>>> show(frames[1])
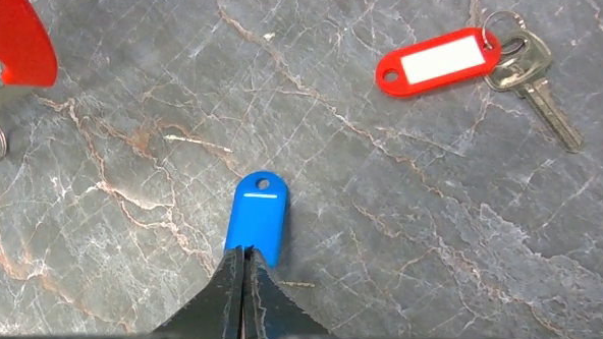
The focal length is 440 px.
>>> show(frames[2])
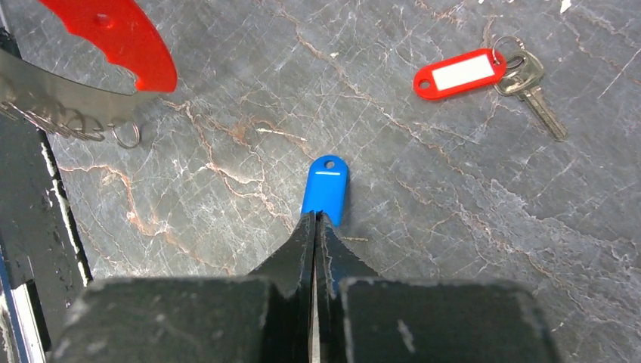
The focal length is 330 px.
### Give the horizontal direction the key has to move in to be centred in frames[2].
left

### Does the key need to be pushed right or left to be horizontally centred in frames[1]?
left

